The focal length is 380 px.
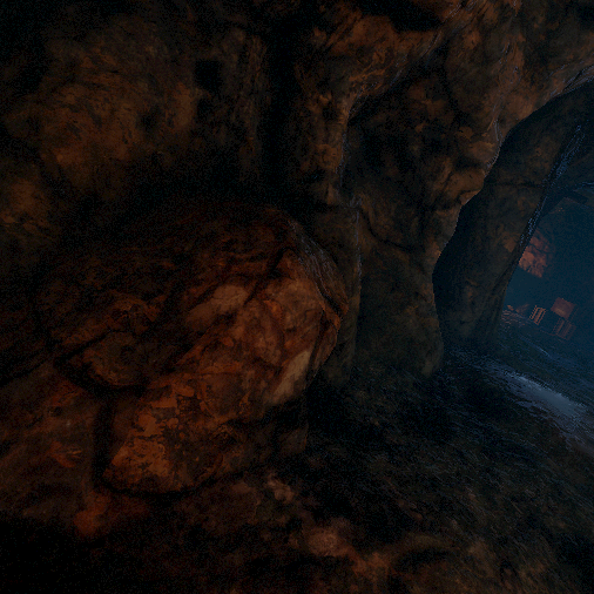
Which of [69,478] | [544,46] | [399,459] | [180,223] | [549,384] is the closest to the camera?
[69,478]

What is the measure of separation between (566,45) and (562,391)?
505 cm

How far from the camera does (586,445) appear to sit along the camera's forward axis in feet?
13.5

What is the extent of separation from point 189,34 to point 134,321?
2501 mm

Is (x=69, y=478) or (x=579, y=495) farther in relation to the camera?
(x=579, y=495)

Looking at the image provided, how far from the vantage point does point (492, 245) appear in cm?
626

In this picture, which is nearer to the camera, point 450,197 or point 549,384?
point 450,197

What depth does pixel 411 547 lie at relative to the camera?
2.06 m

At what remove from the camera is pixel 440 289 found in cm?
668

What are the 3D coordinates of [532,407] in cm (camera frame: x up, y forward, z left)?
(-137, 455, -295)

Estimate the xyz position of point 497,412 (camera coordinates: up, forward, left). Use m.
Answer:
(-1.36, 4.35, -2.38)

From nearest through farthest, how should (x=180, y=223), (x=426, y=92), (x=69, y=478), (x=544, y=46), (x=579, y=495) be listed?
1. (x=69, y=478)
2. (x=180, y=223)
3. (x=579, y=495)
4. (x=426, y=92)
5. (x=544, y=46)

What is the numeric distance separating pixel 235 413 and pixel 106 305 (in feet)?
2.83

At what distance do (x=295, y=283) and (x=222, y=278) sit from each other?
1.29 feet

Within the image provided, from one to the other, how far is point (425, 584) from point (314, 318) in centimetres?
142

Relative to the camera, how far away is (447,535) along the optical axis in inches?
87.6

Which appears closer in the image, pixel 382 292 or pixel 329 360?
pixel 329 360

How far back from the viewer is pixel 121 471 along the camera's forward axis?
174 cm

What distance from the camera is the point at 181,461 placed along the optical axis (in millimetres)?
1899

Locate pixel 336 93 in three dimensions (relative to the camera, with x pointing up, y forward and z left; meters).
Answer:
(1.93, 3.41, -0.38)

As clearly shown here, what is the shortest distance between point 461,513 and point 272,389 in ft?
5.08

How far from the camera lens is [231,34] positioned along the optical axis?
3035 mm

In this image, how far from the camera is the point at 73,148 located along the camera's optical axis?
7.86 ft
